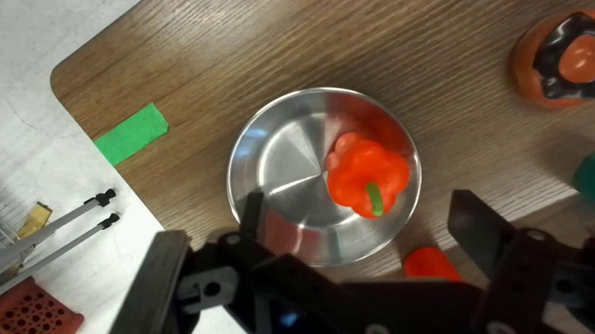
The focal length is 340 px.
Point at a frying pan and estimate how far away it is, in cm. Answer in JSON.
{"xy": [290, 174], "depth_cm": 27.1}
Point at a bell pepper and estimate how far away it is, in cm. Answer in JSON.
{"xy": [365, 172], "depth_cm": 20.8}
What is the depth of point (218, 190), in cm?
28.1
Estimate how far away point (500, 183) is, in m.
0.268
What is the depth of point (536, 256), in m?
0.101
